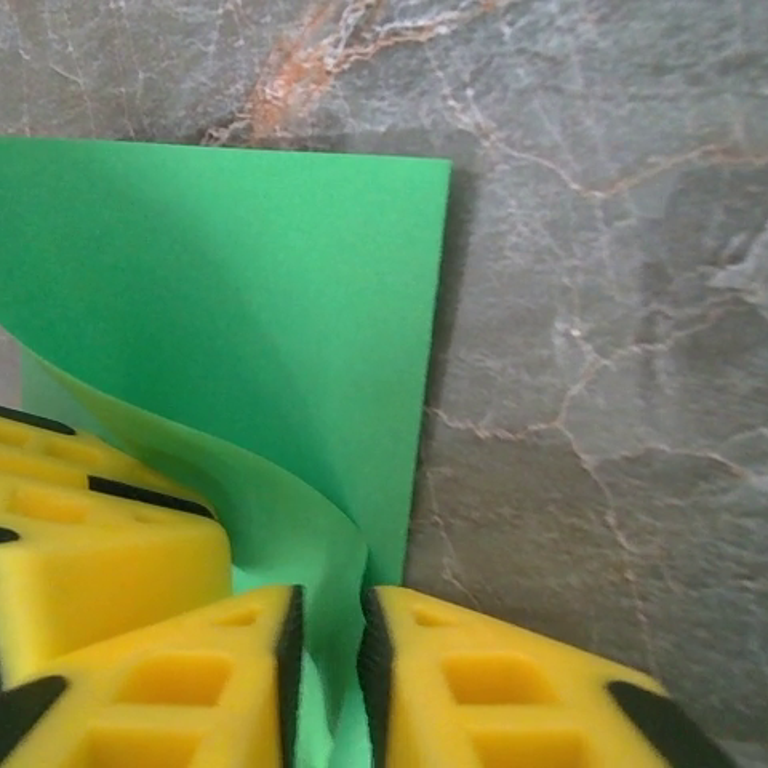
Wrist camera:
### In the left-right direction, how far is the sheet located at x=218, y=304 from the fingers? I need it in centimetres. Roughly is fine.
Left 2 centimetres

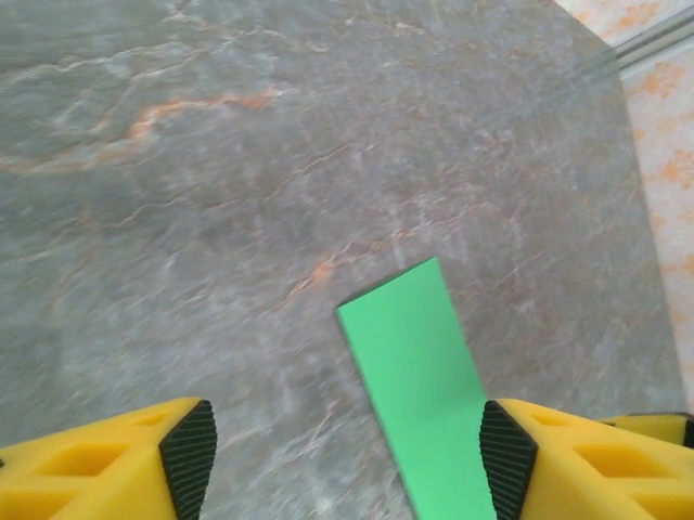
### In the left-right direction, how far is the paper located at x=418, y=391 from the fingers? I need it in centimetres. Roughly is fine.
Right 4 centimetres

